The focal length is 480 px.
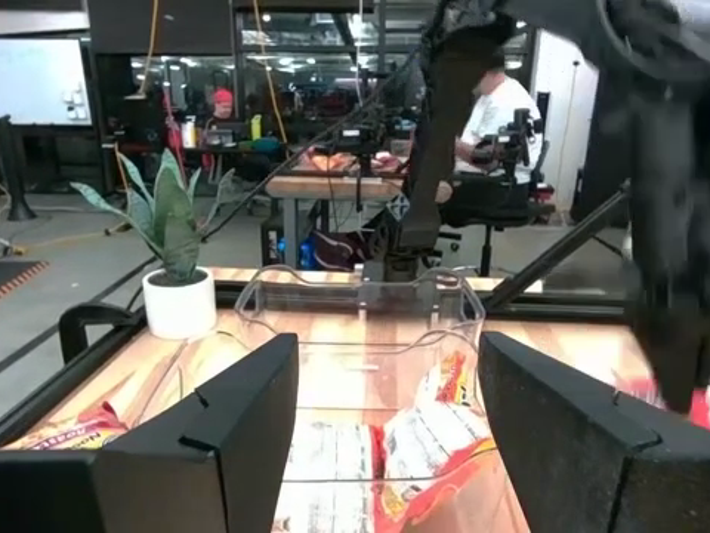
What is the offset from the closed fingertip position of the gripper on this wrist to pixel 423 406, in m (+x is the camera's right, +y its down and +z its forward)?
(0.046, 0.089, 0.264)

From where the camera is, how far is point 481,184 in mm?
2410

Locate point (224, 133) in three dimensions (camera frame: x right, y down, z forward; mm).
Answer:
(-1065, -1074, 3869)

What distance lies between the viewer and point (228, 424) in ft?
0.210

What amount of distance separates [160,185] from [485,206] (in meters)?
2.103

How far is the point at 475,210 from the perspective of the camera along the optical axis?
249.7cm

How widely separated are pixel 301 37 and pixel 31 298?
318.5 centimetres

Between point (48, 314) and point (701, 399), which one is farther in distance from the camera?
point (48, 314)

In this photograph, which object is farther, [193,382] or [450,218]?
[450,218]

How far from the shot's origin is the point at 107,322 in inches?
26.44

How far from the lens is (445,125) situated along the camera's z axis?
0.575 meters

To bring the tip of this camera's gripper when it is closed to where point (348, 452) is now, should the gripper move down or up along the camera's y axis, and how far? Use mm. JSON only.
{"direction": "down", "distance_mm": 138}

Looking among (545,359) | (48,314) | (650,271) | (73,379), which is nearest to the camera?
(545,359)

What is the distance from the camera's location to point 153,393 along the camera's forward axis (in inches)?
21.72

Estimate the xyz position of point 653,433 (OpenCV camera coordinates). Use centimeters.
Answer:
(3.9, 2.2, 6.2)

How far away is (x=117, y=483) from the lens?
0.121ft

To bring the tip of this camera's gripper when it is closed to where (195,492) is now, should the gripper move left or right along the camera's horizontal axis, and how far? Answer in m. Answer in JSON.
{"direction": "left", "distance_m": 0.025}

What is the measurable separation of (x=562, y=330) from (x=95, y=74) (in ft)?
17.194

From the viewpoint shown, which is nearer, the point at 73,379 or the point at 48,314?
the point at 73,379

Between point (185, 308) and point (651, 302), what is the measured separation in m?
0.564

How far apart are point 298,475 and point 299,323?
1.239ft

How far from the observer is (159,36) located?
450.4 cm

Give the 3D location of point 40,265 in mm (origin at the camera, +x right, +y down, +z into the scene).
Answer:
(-2583, -6, 3844)

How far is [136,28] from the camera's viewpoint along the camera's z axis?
451.4cm

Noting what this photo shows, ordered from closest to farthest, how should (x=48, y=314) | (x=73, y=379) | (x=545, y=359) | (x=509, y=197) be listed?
1. (x=545, y=359)
2. (x=73, y=379)
3. (x=509, y=197)
4. (x=48, y=314)

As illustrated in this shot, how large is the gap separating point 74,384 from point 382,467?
15.36 inches

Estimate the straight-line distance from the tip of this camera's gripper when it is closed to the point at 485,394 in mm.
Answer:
23
